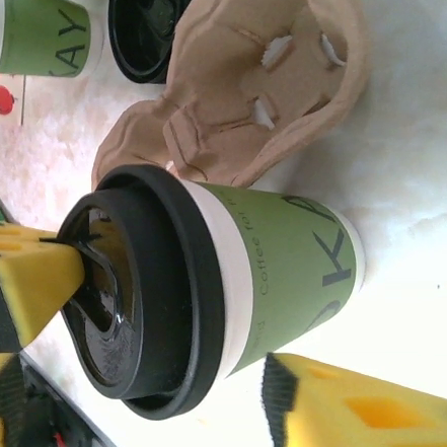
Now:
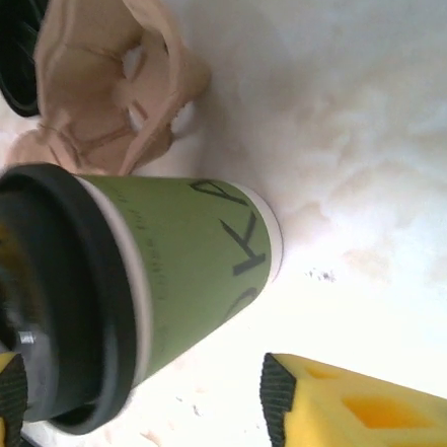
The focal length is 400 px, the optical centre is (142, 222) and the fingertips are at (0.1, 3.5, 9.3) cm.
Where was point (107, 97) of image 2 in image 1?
[237, 82]
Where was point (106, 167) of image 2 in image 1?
[226, 157]
